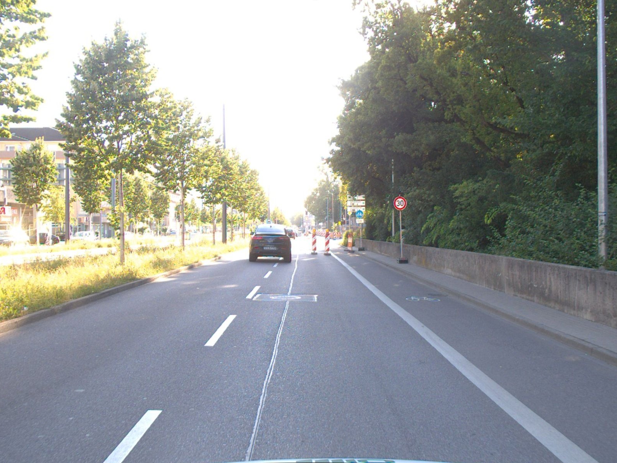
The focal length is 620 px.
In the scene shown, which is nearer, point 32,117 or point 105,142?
point 32,117

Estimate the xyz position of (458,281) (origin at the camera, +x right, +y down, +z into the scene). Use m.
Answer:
(4.31, 1.38, 17.86)

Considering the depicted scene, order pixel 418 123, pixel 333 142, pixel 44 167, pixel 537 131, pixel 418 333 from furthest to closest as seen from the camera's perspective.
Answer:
pixel 333 142, pixel 44 167, pixel 418 123, pixel 537 131, pixel 418 333

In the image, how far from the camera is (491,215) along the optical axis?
19874 mm

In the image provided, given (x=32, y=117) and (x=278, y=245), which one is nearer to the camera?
(x=32, y=117)

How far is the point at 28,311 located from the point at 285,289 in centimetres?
759

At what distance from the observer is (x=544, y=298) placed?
12.3 metres

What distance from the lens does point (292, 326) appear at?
9.99 metres

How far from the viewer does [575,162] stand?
15486mm

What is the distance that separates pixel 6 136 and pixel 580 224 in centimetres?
1091

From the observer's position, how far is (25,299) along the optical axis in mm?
10437

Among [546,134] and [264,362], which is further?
[546,134]

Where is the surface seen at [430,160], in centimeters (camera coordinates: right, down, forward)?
(639, -353, 3263)

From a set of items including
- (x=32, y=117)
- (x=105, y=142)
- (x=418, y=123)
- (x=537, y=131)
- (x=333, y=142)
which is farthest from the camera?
(x=333, y=142)

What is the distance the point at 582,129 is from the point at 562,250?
2.69 m

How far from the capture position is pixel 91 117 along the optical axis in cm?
1887

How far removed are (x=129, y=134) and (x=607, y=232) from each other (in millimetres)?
13574

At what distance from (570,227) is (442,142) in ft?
53.7

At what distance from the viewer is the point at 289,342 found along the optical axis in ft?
28.1

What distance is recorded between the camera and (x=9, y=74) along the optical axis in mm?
10768

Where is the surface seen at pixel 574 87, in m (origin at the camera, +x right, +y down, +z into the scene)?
(6.17, -3.19, 14.41)

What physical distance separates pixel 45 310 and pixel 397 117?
80.2 feet

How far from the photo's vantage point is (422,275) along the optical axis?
2077cm
